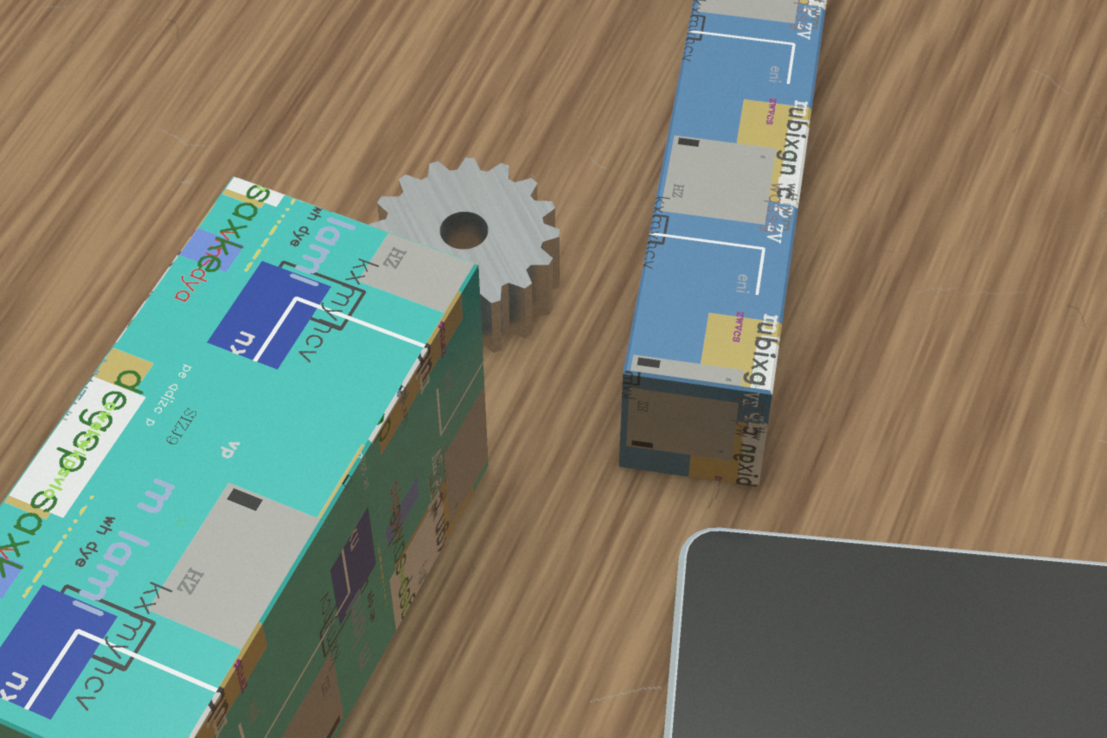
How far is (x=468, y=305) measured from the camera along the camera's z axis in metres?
0.516

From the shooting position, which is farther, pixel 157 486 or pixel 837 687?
pixel 837 687

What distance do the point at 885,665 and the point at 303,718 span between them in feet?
0.491

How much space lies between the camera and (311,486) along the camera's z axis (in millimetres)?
475

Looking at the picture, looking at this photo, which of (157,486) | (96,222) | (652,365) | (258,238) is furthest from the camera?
(96,222)

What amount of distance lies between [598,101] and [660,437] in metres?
0.141

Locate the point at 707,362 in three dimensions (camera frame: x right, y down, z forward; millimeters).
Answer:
(40, -2, 550)

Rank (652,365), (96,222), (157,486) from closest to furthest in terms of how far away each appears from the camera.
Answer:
(157,486) → (652,365) → (96,222)

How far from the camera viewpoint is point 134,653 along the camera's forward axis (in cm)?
45.1

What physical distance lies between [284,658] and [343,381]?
0.065 m

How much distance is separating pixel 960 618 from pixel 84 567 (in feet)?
0.745

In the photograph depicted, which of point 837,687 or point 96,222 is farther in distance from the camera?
point 96,222

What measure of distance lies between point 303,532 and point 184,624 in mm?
33

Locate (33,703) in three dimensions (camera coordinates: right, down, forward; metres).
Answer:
(-0.109, 0.070, 0.444)

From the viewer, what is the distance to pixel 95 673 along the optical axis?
448mm

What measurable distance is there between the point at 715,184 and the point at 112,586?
0.213m

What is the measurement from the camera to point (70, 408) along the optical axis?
0.487 meters

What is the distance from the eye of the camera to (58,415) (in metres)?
0.597

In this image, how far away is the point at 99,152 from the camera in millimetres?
654

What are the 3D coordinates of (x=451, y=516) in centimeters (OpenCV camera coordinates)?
(-2.8, 4.0, 56.8)

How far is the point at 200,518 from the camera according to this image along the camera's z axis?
470 mm

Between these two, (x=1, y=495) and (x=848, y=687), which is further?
(x=1, y=495)

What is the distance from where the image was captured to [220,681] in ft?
1.466
